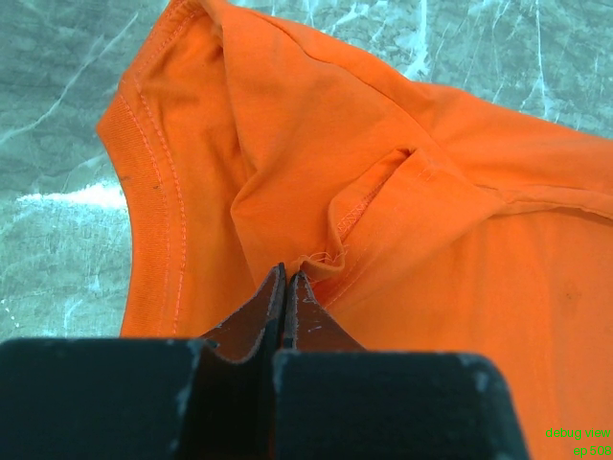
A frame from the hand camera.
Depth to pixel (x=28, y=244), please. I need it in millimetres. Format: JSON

{"value_mm": 180}

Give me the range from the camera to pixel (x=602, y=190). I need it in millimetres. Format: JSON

{"value_mm": 282}

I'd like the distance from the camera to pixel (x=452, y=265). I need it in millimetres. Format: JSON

{"value_mm": 252}

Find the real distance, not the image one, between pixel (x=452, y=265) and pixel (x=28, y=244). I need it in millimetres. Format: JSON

{"value_mm": 245}

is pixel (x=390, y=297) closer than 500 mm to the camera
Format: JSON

{"value": true}

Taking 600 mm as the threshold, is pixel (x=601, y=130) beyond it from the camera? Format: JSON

{"value": false}

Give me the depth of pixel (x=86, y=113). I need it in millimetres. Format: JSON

{"value_mm": 189}

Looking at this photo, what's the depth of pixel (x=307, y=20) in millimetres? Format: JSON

{"value_mm": 230}

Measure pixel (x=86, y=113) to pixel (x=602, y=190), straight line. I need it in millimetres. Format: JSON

{"value_mm": 351}

